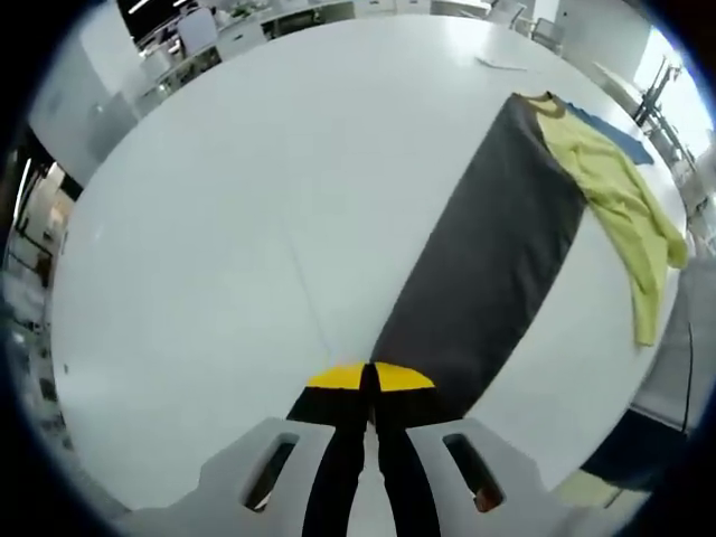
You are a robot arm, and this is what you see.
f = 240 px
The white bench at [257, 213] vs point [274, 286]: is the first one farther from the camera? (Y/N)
Y
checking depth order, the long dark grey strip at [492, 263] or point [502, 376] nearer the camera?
I'd say point [502, 376].
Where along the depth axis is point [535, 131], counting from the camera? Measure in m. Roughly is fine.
Approximately 0.22 metres.
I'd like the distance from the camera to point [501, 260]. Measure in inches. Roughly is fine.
That's 6 inches.
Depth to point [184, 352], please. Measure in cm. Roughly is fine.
Point [184, 352] sits about 16 centimetres away.
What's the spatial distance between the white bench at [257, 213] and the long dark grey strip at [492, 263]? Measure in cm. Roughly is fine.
Around 21 centimetres, point to point.
